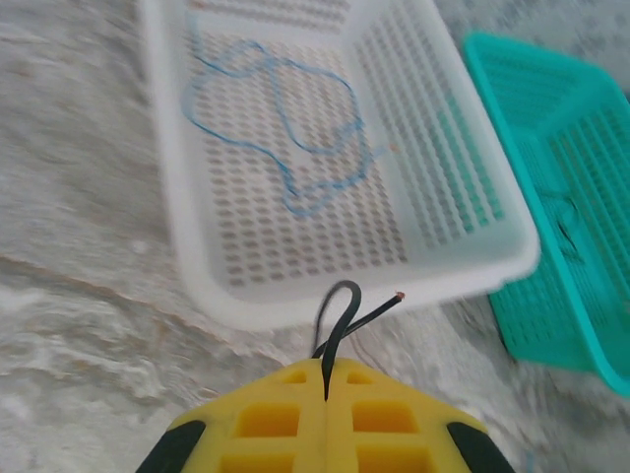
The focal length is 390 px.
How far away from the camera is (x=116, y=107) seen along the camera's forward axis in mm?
311

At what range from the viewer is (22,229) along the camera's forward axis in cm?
25.2

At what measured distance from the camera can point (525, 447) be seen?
34.2 centimetres

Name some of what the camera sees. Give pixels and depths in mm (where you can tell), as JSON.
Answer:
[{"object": "blue cable", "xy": [286, 129]}, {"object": "black cable", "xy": [351, 306]}, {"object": "white basket", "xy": [188, 247], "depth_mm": 184}]

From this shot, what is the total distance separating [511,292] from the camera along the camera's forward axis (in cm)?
35.7

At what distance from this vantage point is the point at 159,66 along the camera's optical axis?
0.711 feet

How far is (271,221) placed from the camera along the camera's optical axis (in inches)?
12.61

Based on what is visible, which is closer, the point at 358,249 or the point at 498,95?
the point at 358,249

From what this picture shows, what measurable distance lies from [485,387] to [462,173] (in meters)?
0.195

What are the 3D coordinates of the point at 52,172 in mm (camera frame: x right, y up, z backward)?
(-191, 46, -273)

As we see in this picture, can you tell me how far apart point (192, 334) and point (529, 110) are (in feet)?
1.599

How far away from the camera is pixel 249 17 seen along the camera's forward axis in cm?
38.6

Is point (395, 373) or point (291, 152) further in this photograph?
point (291, 152)

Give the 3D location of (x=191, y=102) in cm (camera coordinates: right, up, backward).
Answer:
(-11.1, 11.6, -33.3)

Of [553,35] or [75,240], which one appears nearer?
[75,240]

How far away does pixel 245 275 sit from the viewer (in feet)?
0.966

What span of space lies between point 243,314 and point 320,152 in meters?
0.224

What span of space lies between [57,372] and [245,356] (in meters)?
0.115
